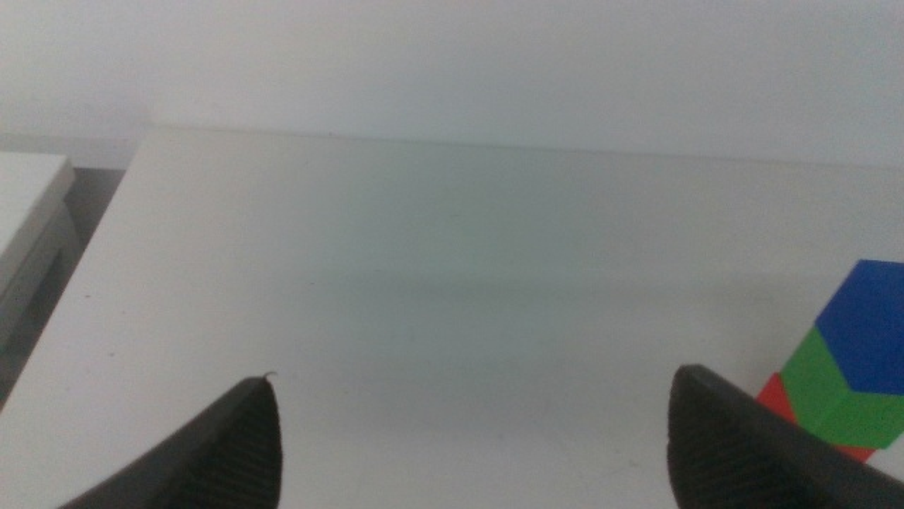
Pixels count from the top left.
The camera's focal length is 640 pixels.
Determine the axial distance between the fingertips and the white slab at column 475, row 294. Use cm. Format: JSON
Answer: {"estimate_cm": 34.6}
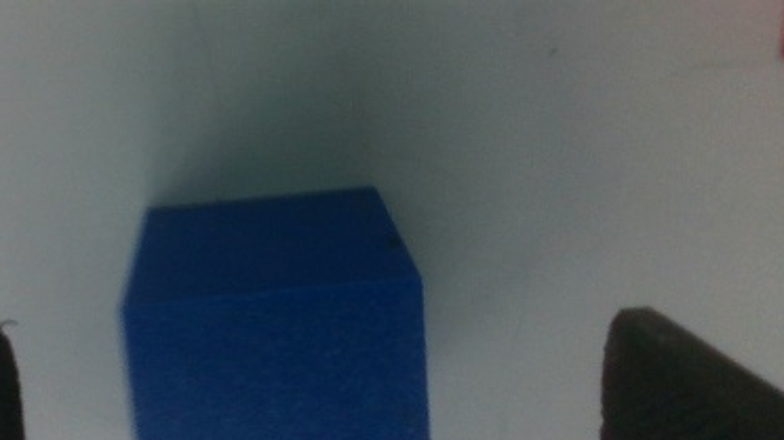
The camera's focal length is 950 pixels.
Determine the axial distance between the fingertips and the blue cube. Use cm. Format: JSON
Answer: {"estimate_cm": 2.8}
